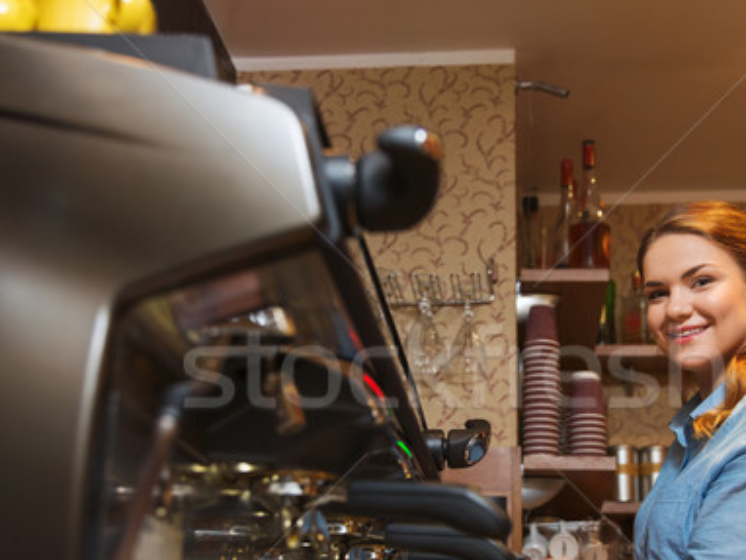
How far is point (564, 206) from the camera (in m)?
2.51
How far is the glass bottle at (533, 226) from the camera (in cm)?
313.7
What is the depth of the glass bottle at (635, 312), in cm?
300.2
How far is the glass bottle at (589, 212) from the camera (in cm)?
241.6
